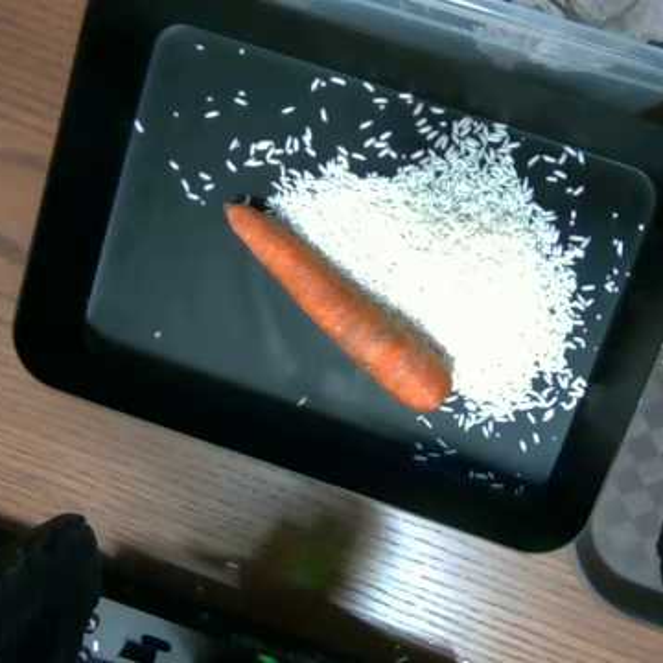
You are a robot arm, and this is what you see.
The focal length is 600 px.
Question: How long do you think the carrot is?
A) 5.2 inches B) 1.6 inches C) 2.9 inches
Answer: A) 5.2 inches

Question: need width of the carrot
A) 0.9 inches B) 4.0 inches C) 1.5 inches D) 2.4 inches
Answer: A) 0.9 inches

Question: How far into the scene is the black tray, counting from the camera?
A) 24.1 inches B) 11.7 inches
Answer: B) 11.7 inches

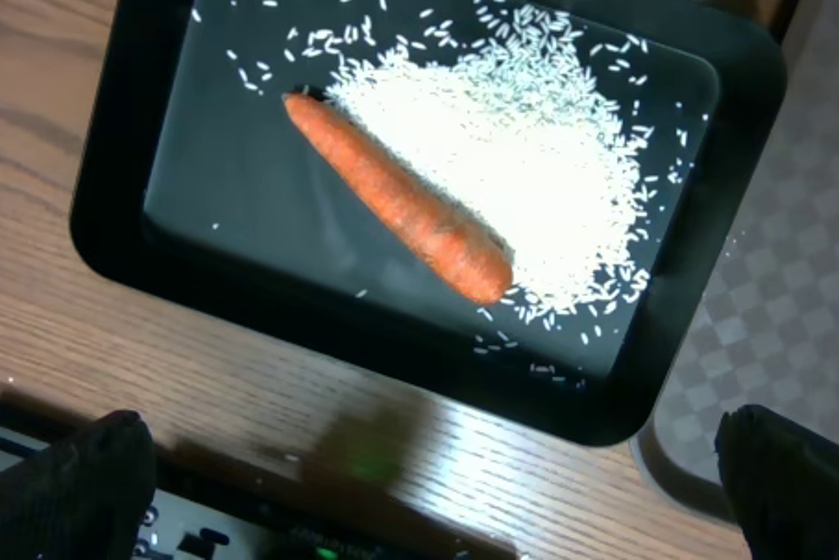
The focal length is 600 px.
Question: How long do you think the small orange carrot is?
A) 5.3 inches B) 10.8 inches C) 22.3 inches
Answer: A) 5.3 inches

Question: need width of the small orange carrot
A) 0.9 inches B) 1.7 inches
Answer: A) 0.9 inches

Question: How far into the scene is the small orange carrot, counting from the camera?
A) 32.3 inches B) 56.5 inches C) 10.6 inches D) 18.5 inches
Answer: C) 10.6 inches

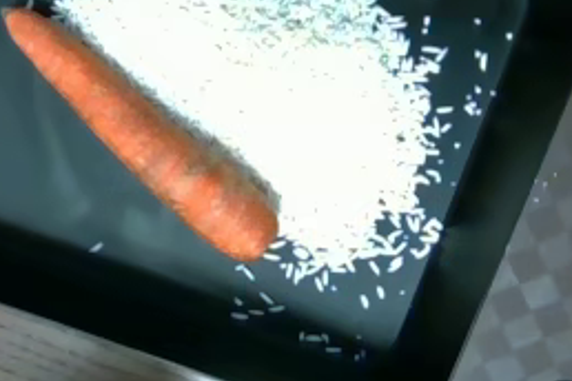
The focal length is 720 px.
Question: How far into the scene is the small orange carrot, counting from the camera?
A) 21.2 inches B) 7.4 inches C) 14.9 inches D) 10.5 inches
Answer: D) 10.5 inches

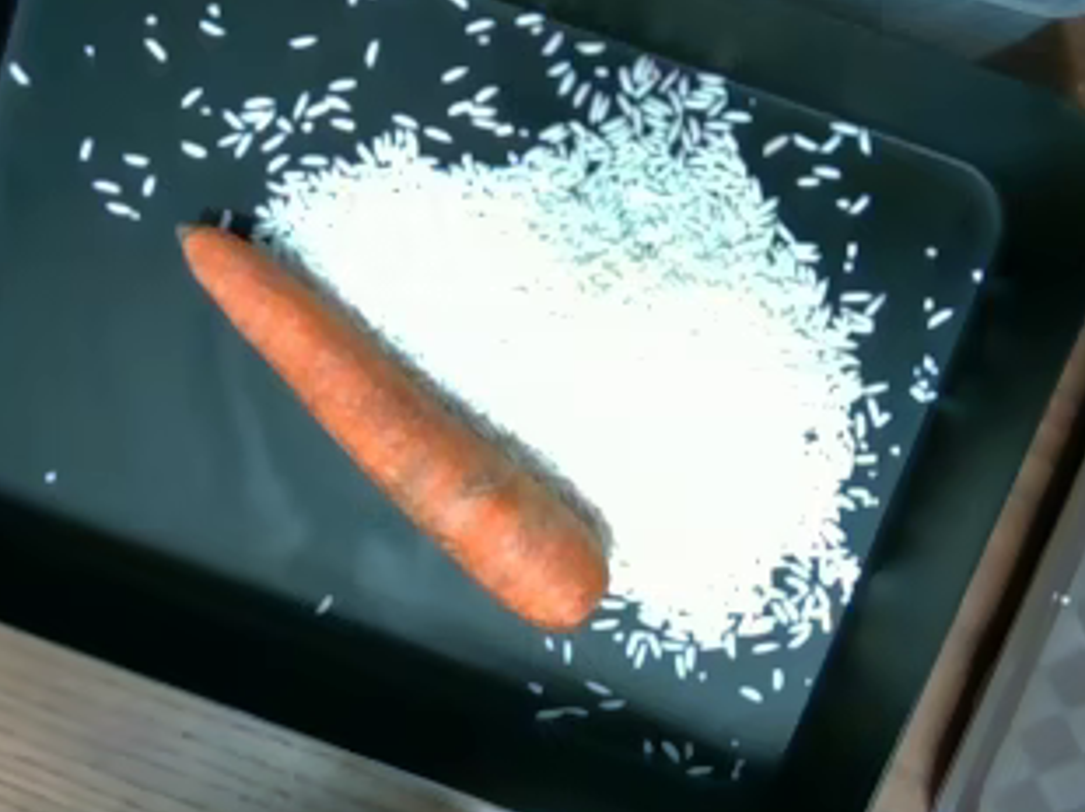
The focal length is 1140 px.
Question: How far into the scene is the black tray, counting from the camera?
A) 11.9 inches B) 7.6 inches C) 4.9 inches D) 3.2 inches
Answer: A) 11.9 inches

